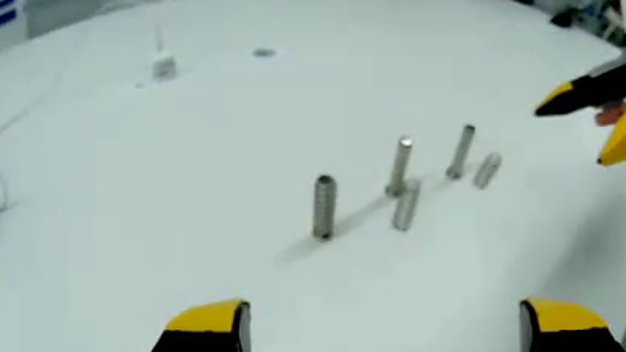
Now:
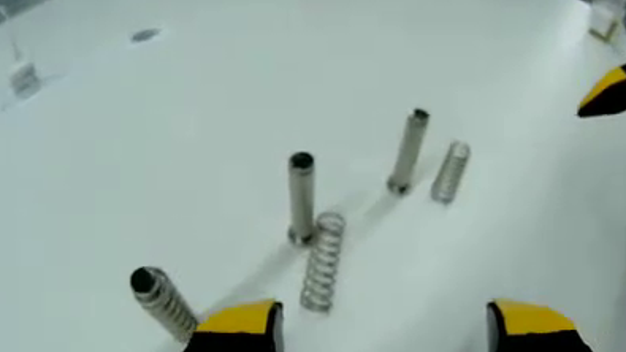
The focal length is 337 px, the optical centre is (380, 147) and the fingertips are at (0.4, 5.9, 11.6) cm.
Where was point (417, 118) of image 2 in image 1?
[468, 130]
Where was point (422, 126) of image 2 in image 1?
[470, 136]
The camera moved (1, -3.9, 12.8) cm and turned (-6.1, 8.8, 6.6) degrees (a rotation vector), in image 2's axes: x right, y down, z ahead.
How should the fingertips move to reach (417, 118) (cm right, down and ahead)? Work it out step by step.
In image 1: (468, 130)
Lens distortion: too large to triangulate
Depth ~ 18.1 cm
Right of the camera = (x - centre x) * depth / focal length = (417 - 380) * 18.1 / 337 = 2.0 cm
Down from the camera = (y - centre y) * depth / focal length = (118 - 147) * 18.1 / 337 = -1.6 cm
Offset = (right, down, depth) - fingertips = (2.0, -1.6, 18.1) - (0.4, 5.9, 11.6) = (1.6, -7.5, 6.5) cm
Would closing now pinch that exact spot? no
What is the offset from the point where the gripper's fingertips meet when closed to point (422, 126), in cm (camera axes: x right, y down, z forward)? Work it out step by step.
In image 1: (470, 136)
Lens distortion: small
Without the rotation = (470, 136) rotated by (6.1, -8.8, -6.6) degrees = (413, 93)
Parallax in y = 93 - 126 = -33 px
Pixels from centre = 93 - 147 = -54 px
Depth = (focal length * move down - pixels from centre * move ahead) / parallax = (337 * (-3.9) - (-54) * 12.8) / (-33) = (-1314.3 - (-691.2)) / (-33) = -623.1 / (-33) = 18.9 cm
Right of the camera = (x - centre x) * depth / focal length = (422 - 380) * 18.9 / 337 = 2.4 cm
Down from the camera = (y - centre y) * depth / focal length = (126 - 147) * 18.9 / 337 = -1.2 cm
Offset = (right, down, depth) - fingertips = (2.4, -1.2, 18.9) - (0.4, 5.9, 11.6) = (2.0, -7.1, 7.3) cm
Would closing now pinch that exact spot? no
